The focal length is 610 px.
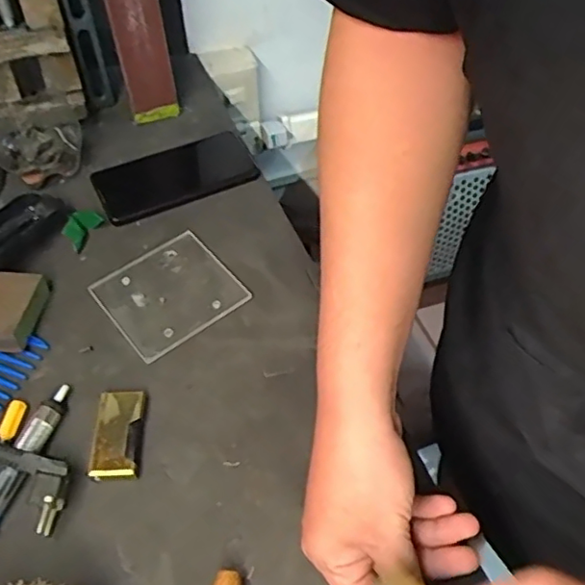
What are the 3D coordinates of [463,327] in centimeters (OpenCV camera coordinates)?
(15.9, 3.3, 57.3)

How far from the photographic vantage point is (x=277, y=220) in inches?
24.56

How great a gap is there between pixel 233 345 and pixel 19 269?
8.03 inches

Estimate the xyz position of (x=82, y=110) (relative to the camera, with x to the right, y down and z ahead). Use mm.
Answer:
(-234, -203, 685)

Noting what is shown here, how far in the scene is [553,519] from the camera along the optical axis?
55.0 centimetres

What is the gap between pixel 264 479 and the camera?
0.47 metres

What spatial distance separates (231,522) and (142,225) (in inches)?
12.12

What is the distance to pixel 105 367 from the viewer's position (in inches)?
20.11

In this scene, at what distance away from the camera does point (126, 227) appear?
0.61m

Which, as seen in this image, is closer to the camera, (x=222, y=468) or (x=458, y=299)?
(x=222, y=468)

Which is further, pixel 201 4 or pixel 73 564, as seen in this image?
pixel 201 4

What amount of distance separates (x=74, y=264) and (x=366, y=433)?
0.34 m

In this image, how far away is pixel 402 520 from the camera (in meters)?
0.38

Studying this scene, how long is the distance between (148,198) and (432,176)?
1.135ft

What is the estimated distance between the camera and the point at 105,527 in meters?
0.44

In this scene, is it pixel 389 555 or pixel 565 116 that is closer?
pixel 565 116

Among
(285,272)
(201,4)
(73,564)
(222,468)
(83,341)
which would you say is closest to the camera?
(73,564)

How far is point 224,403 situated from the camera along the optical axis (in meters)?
0.50

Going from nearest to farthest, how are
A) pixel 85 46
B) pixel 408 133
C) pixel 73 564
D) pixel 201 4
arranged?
1. pixel 408 133
2. pixel 73 564
3. pixel 85 46
4. pixel 201 4

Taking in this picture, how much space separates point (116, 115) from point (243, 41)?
0.20 meters

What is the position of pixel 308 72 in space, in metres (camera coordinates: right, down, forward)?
(0.022, -0.301, 0.842)

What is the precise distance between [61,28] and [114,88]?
8.7cm

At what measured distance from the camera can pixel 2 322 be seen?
514 millimetres
